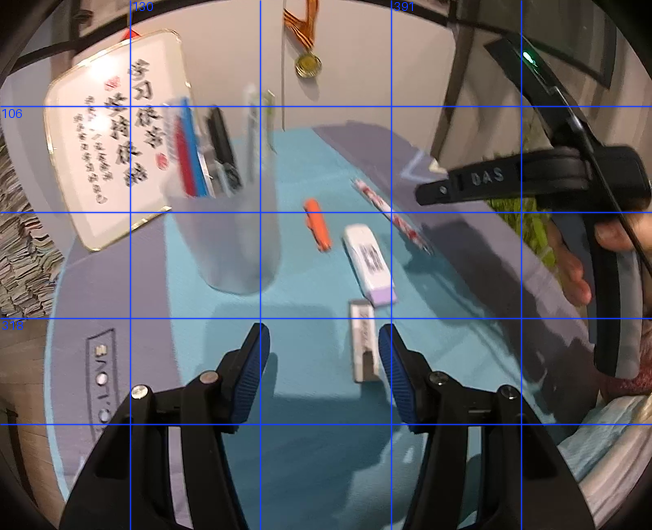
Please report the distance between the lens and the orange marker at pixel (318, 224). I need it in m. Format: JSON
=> {"value_m": 0.231}
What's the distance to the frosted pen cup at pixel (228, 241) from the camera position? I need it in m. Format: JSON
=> {"value_m": 0.142}
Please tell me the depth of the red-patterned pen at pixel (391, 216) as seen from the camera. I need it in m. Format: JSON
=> {"value_m": 0.251}
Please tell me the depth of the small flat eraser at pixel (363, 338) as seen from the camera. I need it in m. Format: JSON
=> {"value_m": 0.162}
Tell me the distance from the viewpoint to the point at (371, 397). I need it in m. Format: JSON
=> {"value_m": 0.144}
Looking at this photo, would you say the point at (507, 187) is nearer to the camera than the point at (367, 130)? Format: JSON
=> {"value": true}
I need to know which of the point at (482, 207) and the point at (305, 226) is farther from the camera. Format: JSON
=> {"value": "point at (482, 207)"}
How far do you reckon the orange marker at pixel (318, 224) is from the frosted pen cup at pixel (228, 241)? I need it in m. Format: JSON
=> {"value_m": 0.105}
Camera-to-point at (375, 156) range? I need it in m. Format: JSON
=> {"value_m": 0.350}
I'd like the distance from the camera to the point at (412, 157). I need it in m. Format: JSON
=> {"value_m": 0.362}
